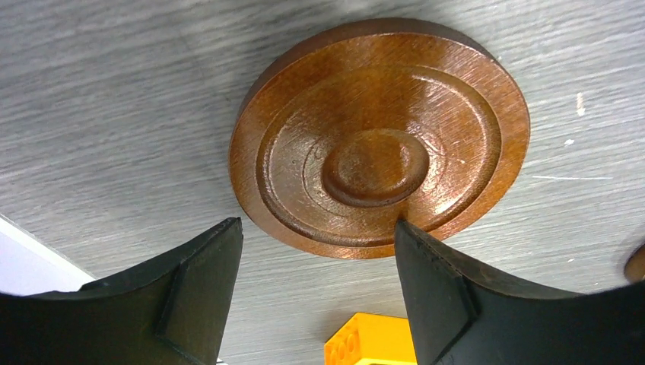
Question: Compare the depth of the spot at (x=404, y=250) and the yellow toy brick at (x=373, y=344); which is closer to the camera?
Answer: The spot at (x=404, y=250)

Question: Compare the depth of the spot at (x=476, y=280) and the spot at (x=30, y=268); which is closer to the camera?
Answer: The spot at (x=476, y=280)

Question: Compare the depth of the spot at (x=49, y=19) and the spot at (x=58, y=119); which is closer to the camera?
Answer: The spot at (x=49, y=19)

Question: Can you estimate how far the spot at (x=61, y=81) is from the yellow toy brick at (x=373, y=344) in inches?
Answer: 8.5 inches

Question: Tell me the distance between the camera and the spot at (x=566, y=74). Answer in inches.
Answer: 4.3 inches

